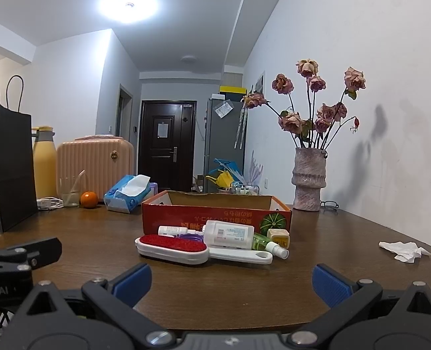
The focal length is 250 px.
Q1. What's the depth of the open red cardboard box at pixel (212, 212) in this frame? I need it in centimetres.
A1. About 51.5 centimetres from the camera.

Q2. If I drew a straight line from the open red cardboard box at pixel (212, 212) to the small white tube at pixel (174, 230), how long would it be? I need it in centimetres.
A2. My estimate is 8.9 centimetres.

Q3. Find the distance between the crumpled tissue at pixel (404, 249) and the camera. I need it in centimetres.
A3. About 40.9 centimetres.

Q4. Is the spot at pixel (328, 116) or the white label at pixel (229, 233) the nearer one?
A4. The white label at pixel (229, 233) is closer to the camera.

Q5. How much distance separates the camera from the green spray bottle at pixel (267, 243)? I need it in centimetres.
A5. Somewhere near 43.3 centimetres.

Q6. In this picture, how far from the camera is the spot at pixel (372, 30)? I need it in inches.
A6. About 28.0 inches.

